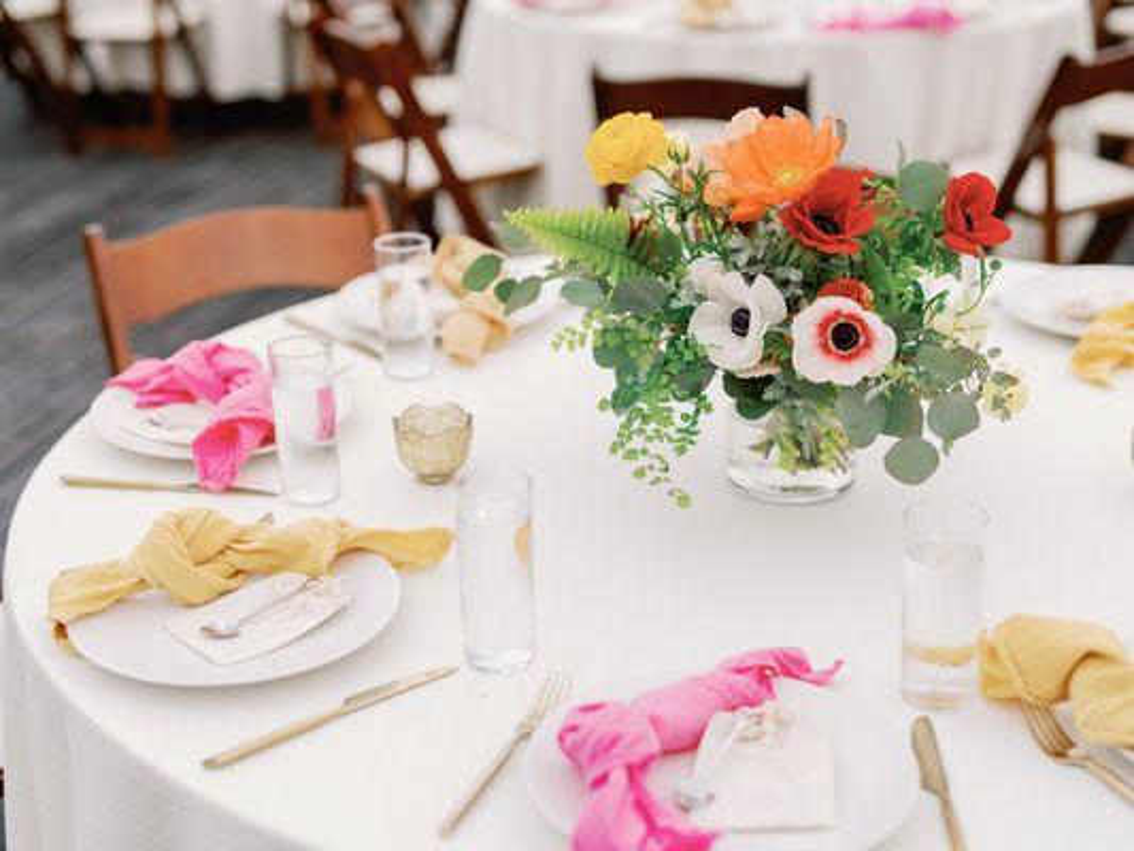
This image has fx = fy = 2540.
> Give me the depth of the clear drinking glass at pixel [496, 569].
~194.4 centimetres
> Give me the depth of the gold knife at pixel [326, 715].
~190.6 centimetres
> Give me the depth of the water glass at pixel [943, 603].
~189.0 centimetres
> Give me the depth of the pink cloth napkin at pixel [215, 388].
~245.4 centimetres
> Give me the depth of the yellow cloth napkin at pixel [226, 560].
~208.6 centimetres
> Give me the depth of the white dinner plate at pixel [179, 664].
~196.0 centimetres
